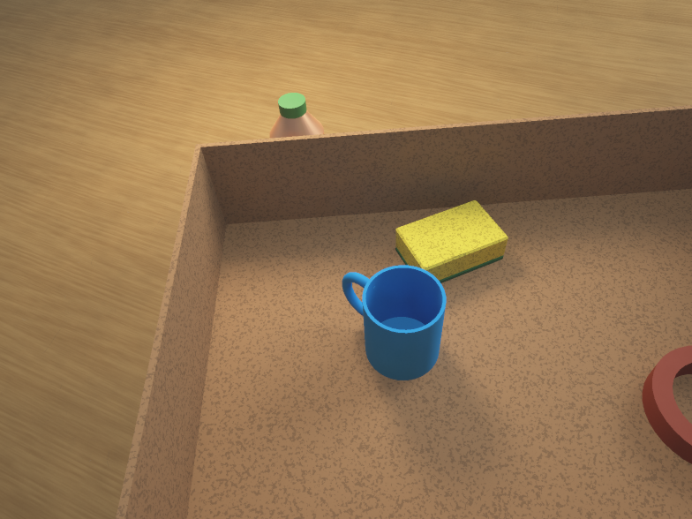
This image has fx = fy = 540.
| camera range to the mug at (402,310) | 537 millimeters. |
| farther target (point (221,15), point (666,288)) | Point (221,15). |
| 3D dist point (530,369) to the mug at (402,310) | 132 millimeters. |
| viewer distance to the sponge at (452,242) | 564 millimeters. |
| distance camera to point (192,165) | 544 millimeters. |
